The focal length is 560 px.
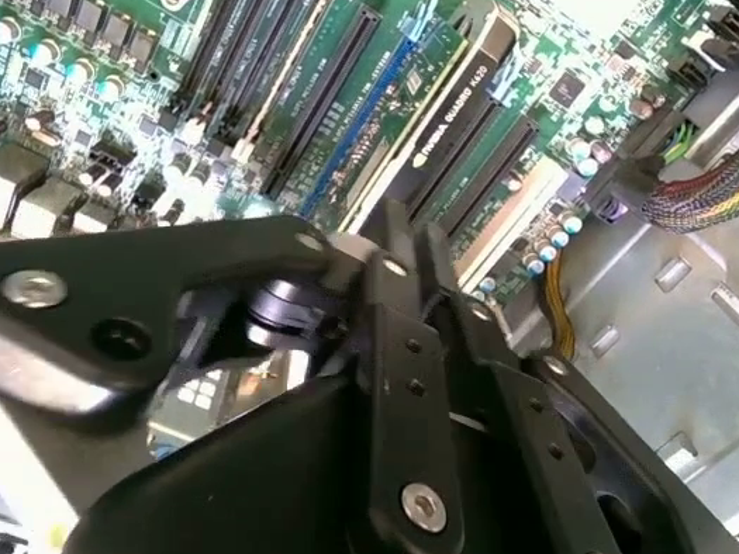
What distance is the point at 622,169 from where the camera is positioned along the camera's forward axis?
20.0cm

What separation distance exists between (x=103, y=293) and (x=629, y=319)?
0.205 meters

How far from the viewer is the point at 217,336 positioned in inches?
4.08

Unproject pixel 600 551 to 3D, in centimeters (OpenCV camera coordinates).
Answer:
(2.8, 3.4, 6.8)

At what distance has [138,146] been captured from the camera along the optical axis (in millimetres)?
241

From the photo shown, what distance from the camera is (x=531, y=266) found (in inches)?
10.52

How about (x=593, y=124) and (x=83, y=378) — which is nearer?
(x=83, y=378)

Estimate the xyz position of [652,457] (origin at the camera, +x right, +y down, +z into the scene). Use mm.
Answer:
(52, 33, 101)

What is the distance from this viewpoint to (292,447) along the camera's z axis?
7.2 cm

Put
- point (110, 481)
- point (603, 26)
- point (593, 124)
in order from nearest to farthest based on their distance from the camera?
point (110, 481) < point (603, 26) < point (593, 124)

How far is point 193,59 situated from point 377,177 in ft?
0.332

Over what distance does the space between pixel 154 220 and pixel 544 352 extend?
19.7 cm

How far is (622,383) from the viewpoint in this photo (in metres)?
0.212

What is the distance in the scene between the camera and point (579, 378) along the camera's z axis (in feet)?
0.382

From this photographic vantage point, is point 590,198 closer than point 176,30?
No

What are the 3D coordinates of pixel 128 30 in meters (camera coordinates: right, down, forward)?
(-0.092, -0.095, 0.211)

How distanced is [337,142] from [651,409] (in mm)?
162

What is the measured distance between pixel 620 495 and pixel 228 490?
71 millimetres

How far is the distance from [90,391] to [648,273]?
0.714ft

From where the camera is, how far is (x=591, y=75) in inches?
8.97

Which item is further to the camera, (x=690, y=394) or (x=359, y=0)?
(x=359, y=0)

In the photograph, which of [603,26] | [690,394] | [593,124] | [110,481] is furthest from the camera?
[593,124]

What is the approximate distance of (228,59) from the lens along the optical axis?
22.1 cm
